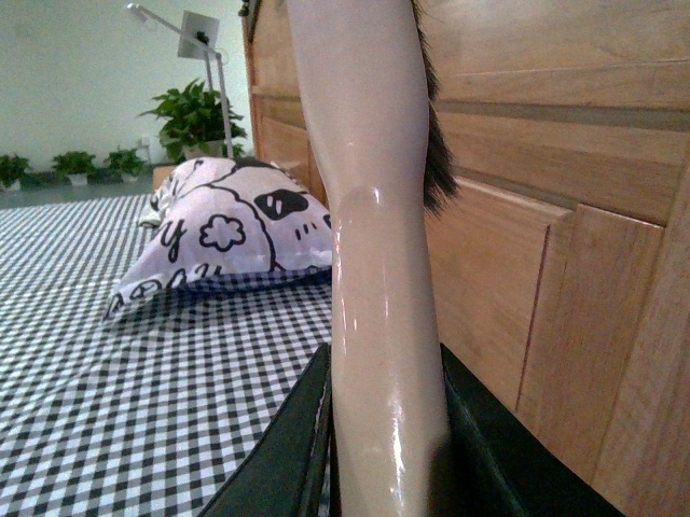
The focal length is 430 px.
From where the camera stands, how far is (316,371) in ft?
0.280

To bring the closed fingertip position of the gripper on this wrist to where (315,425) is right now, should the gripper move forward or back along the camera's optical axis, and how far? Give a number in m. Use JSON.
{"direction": "back", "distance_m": 0.029}

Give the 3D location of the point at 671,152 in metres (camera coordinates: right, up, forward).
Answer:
(0.199, 0.068, 0.260)

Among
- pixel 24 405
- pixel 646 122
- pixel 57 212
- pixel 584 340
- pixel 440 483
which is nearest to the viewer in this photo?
pixel 440 483

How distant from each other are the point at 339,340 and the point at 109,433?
488mm

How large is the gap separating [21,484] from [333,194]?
1.588 ft

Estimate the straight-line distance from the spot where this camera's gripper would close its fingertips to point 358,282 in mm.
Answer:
21

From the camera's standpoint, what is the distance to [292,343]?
25.11 inches

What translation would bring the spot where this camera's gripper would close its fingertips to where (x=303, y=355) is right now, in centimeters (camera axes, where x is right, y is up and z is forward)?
(-6.6, -10.7, 50.4)

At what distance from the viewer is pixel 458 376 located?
8.4cm

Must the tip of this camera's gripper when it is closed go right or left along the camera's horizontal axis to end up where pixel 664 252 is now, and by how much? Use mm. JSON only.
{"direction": "right", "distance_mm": 194}

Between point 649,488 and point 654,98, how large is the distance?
264mm

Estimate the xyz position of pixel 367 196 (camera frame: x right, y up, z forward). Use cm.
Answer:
(0.5, 1.6, 10.2)

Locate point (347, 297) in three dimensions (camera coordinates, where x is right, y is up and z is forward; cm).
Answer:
(0.1, -0.7, 9.2)

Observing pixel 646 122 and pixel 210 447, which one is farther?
pixel 210 447

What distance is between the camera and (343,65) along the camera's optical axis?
0.113 m

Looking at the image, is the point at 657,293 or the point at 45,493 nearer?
the point at 657,293

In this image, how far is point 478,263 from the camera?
454 millimetres

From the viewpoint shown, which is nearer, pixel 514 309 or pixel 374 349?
pixel 374 349

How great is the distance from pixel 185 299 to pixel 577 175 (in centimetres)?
65.9

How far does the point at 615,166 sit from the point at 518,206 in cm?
10.1

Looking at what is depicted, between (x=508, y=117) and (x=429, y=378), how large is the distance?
1.206ft

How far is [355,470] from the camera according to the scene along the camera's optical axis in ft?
0.256

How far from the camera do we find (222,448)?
0.447 m

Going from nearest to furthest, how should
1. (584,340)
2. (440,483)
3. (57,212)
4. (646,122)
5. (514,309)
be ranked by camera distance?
1. (440,483)
2. (646,122)
3. (584,340)
4. (514,309)
5. (57,212)

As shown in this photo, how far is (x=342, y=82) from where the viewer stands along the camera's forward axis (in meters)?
0.112

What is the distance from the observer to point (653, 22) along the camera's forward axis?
26.1 centimetres
